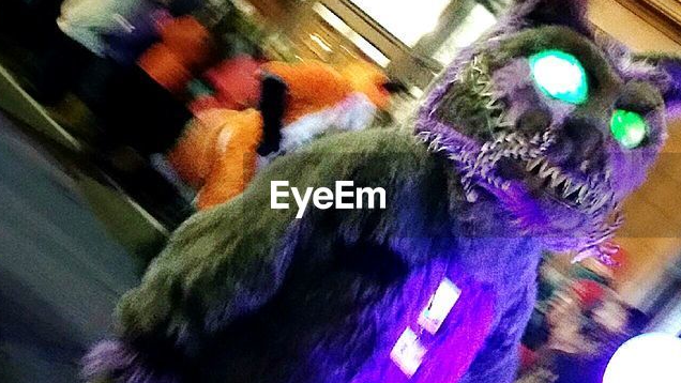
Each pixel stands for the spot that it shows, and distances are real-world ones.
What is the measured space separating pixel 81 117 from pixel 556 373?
145 inches

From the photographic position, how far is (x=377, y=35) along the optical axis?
9.67 m

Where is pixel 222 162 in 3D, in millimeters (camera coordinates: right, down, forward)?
(-479, -121, 3726)

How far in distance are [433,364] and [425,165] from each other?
1.24 feet

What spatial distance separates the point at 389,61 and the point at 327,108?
5.85 m

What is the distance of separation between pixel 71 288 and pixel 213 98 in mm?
1483

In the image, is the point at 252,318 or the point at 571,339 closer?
the point at 252,318

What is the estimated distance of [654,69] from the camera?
5.62 ft

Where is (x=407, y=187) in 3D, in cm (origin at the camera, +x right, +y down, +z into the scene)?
(12, -1, 158)

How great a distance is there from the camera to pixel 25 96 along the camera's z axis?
587 centimetres

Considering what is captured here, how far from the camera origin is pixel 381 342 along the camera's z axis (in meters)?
1.58

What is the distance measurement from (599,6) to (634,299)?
2.87 meters

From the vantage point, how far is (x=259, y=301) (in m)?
1.54

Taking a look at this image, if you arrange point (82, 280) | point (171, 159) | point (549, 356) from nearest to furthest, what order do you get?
1. point (549, 356)
2. point (82, 280)
3. point (171, 159)

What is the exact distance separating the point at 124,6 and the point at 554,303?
2961 mm

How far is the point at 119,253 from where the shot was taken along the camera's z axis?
15.7 ft

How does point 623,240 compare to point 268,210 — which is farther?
point 623,240

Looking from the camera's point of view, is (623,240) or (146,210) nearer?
(146,210)

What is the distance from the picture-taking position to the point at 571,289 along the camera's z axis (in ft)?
15.2

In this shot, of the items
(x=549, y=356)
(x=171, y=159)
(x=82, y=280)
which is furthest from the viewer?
(x=171, y=159)

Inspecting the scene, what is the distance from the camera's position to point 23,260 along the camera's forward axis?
396cm

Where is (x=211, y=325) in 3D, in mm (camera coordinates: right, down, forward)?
(-215, 227, 1532)

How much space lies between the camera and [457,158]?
1586 mm
